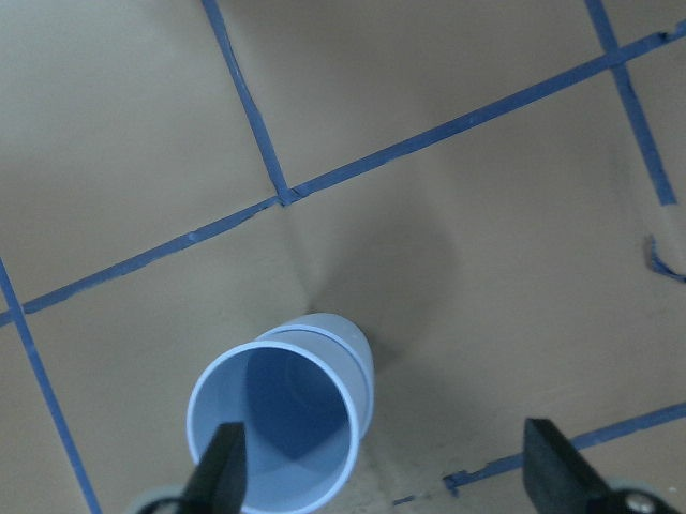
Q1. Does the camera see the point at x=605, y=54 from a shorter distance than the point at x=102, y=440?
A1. yes

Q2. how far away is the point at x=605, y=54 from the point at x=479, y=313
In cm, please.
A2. 19.2 centimeters

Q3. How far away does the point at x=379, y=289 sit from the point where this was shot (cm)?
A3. 35.7 centimeters

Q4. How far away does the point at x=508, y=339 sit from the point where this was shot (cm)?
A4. 34.7 centimeters

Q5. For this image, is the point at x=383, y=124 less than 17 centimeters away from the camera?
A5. no

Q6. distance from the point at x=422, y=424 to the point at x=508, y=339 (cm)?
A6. 8.7 centimeters

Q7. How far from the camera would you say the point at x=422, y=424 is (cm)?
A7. 35.9 centimeters

